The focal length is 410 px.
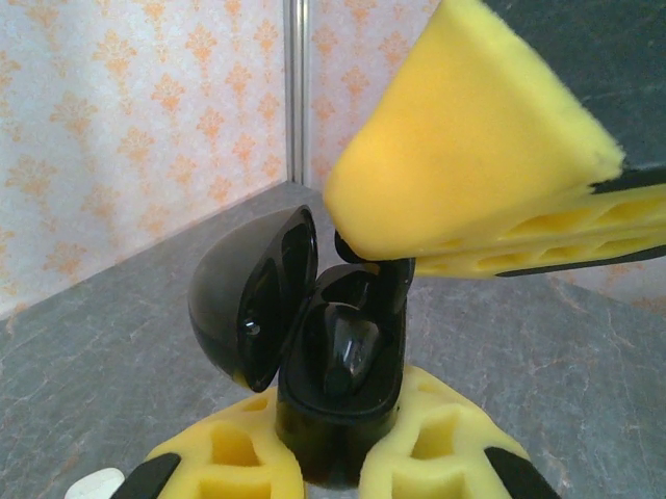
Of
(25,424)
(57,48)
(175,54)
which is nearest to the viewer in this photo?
(25,424)

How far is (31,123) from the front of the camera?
486mm

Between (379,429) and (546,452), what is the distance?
431 millimetres

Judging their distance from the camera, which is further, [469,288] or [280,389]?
[469,288]

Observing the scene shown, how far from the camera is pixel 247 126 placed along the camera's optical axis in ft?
2.517

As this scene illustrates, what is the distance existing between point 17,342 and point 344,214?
578mm

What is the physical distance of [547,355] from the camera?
1.648 feet

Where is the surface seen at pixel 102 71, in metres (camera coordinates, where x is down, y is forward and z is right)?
(-0.235, 0.530, -0.295)

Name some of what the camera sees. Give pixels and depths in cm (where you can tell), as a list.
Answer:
- black earbud (344, 248)
- charging case (231, 306): 5.9 cm

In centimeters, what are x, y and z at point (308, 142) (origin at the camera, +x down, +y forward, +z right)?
(-22.9, 87.1, -4.1)

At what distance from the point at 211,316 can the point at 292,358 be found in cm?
1.5

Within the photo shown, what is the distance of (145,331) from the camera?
0.512 metres

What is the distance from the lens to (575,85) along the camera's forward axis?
0.159 feet

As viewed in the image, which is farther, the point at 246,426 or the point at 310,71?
the point at 310,71

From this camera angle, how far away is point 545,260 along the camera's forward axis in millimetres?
85

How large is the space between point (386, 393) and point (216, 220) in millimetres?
715

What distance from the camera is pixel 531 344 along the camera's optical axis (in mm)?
516

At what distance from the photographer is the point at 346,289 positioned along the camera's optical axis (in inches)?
3.47
